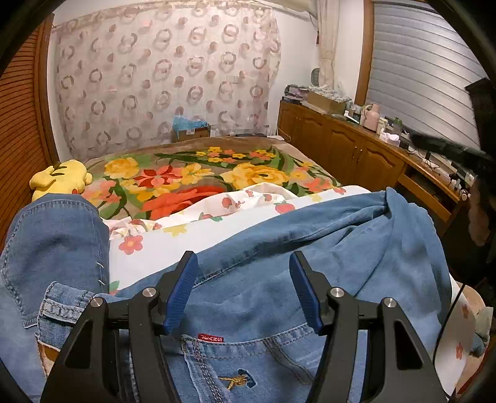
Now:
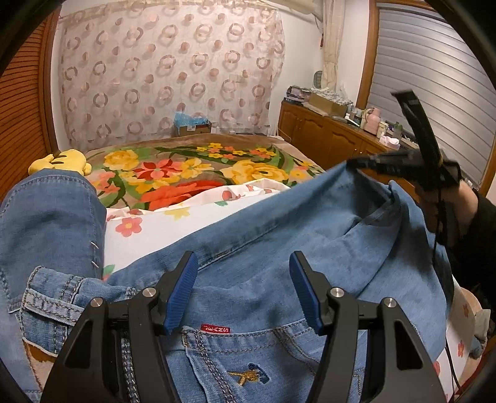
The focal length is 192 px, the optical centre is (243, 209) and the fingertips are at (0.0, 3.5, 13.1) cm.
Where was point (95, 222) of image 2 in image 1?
[100, 243]
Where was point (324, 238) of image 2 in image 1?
[315, 250]
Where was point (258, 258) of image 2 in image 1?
[249, 275]
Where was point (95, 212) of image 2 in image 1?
[99, 233]
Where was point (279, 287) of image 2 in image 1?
[269, 300]
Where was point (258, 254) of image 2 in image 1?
[248, 272]
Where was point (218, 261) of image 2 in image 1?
[210, 280]
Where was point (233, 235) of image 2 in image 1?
[223, 258]
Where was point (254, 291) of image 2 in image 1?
[245, 305]
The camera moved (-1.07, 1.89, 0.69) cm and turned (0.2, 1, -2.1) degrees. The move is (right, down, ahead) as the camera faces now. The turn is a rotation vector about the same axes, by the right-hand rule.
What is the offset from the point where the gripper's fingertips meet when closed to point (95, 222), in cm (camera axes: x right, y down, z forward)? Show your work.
Match in image 1: (100, 243)
Lens distortion: too large to triangulate
Depth by eye ≈ 14.9 cm
Right of the camera ≈ -14.6 cm
Down from the camera ≈ 1.3 cm
From the fingertips = (right, down, depth) − fingertips = (-14.6, 1.3, 14.9) − (0.0, 3.5, 13.1) = (-14.6, -2.2, 1.8) cm
Between the fingers? no
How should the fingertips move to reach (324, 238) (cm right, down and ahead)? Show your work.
Match in image 1: (315, 250)
Lens distortion: too large to triangulate
Depth by eye ≈ 17.6 cm
Right of the camera ≈ 8.1 cm
Down from the camera ≈ 2.9 cm
From the fingertips = (right, down, depth) − fingertips = (8.1, 2.9, 17.6) − (0.0, 3.5, 13.1) = (8.1, -0.6, 4.5) cm
Between the fingers? no
